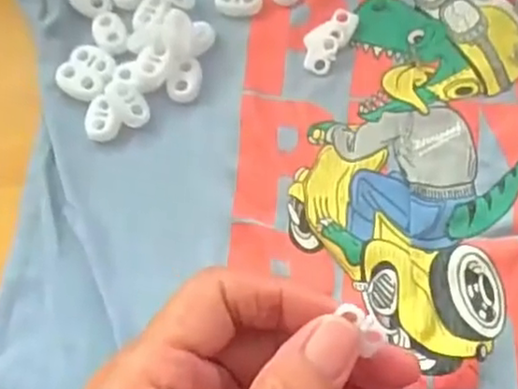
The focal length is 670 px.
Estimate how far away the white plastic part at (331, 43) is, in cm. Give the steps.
Edges: (348, 10), (306, 69)
Real size ≈ 3.4 cm
Apparent size = sqrt((348 - 306)^2 + (69 - 10)^2) = 72 px
Depth = focal length * real size / apparent size = 670 * 3.4 / 72 = 31.6 cm
